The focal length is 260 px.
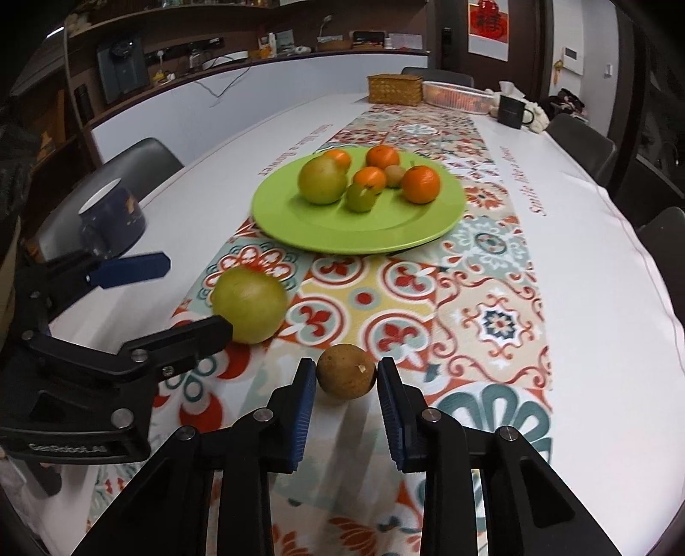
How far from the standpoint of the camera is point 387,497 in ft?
0.34

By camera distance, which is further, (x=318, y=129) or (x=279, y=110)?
(x=279, y=110)

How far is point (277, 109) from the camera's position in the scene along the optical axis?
4.249 feet

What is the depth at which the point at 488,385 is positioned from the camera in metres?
0.14

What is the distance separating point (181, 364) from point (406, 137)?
19.17 inches

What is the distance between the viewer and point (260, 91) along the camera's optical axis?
1.10 metres

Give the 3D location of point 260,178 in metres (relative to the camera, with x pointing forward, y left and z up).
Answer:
(0.327, 0.119, 0.160)

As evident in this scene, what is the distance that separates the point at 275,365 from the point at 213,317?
6.2cm

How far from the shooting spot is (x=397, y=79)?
58.3cm

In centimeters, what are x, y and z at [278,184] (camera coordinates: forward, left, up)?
(27.3, 7.7, 12.4)

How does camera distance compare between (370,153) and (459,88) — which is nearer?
(370,153)

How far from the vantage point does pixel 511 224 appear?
0.23 metres

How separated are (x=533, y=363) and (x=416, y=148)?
0.36 metres

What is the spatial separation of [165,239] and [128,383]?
26.5cm

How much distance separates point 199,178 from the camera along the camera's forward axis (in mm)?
369

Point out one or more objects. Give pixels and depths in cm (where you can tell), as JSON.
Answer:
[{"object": "patterned runner", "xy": [492, 308], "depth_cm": 17.1}, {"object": "dark mug", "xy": [112, 216]}, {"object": "small brown fruit", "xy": [347, 371], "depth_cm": 11.1}]

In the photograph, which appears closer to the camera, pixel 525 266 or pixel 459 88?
pixel 525 266

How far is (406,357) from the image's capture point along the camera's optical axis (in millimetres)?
154
